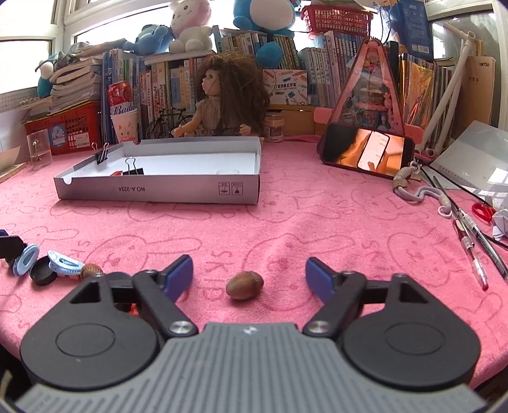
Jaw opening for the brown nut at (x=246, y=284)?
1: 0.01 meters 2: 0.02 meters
2

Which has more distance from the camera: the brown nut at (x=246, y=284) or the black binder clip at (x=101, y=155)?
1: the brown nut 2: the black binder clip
2

